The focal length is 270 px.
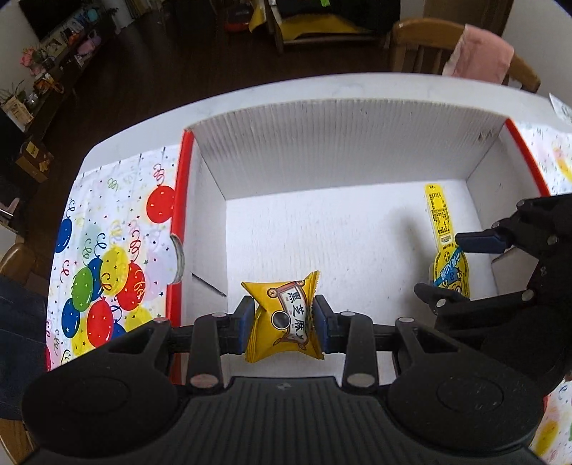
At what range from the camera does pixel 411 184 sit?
10.07 inches

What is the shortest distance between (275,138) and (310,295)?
12.2 centimetres

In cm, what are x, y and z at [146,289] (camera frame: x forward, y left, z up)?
(24.2, 13.8, -5.2)

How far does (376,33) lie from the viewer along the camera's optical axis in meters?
1.317

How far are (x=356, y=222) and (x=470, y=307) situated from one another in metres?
0.146

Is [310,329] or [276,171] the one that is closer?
[310,329]

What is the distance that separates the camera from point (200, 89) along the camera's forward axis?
1.468 m

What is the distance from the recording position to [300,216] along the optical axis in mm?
255

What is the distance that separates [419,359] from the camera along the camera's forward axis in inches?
2.50

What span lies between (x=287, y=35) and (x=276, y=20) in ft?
0.493

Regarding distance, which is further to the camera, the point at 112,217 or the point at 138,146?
the point at 138,146

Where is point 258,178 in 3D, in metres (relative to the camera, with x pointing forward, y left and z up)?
(0.241, 0.022, 0.055)

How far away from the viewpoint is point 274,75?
1426 mm

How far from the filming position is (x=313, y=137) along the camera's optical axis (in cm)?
19.9

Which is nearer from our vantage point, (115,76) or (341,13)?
(341,13)

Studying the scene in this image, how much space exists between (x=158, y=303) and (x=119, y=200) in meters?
0.149

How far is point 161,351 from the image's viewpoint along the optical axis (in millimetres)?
75

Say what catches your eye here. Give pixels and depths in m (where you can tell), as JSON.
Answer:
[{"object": "small yellow packet", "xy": [284, 318], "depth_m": 0.145}, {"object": "pink cloth", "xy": [479, 57]}, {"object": "sachet", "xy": [445, 243], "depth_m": 0.183}, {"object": "balloon-print cloth", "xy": [107, 257], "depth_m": 0.261}, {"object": "white box", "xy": [342, 143], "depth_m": 0.207}]
